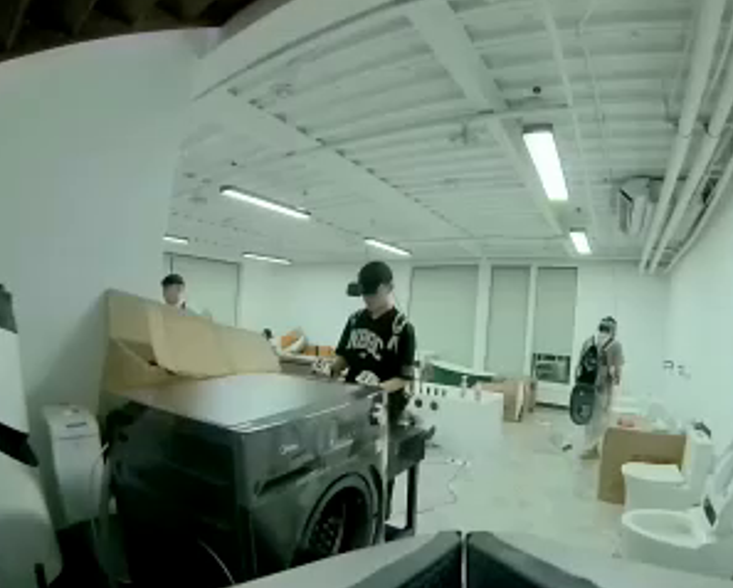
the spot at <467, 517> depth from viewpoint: 2.23m
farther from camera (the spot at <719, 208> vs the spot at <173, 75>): the spot at <719, 208>
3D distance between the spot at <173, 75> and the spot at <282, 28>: 0.57m
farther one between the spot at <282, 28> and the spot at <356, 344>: the spot at <356, 344>
